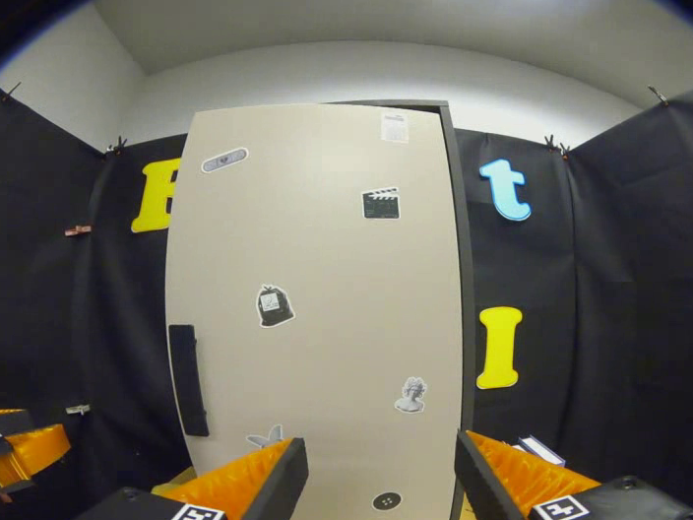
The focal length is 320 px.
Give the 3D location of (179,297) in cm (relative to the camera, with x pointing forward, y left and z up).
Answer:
(32.9, 19.6, -4.4)

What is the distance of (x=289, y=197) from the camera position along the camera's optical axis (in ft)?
1.190

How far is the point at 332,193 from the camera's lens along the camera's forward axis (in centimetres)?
36.8

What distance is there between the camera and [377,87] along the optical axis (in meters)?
1.189

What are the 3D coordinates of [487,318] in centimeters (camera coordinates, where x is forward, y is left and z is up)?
(93.0, -46.0, -20.9)

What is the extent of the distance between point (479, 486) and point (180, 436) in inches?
37.87

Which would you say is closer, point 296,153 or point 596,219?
point 296,153

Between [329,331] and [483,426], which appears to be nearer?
[329,331]

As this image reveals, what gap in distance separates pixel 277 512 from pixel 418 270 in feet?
1.038

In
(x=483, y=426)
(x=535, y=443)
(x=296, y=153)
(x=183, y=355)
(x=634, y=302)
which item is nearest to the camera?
(x=183, y=355)

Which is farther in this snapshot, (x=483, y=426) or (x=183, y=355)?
(x=483, y=426)

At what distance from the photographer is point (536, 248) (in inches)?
38.55

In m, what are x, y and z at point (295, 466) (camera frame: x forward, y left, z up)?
(0.119, 0.027, -0.110)

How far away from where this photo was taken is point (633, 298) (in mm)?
690

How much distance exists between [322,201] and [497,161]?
984 millimetres

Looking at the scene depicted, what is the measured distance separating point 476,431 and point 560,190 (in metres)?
1.105

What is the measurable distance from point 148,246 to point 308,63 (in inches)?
41.89

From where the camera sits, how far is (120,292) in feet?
2.417

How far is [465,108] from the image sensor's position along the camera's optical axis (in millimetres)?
1170

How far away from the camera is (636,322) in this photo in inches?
25.89

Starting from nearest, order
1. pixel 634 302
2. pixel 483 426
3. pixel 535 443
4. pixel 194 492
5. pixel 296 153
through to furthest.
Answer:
pixel 194 492
pixel 296 153
pixel 535 443
pixel 634 302
pixel 483 426

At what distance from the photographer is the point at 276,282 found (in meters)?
0.343

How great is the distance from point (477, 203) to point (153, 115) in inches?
50.41
